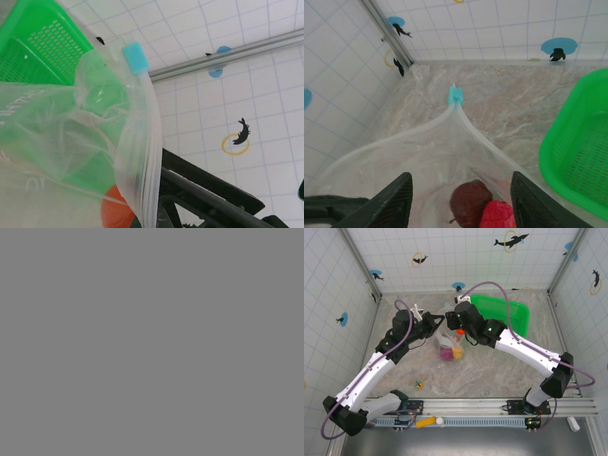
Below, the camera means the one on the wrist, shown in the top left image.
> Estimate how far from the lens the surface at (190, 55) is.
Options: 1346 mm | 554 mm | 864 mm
864 mm
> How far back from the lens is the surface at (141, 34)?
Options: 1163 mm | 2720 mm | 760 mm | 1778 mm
760 mm
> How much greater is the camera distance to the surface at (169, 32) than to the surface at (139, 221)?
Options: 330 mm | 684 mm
684 mm
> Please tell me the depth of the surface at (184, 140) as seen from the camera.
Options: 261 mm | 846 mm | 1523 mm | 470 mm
846 mm
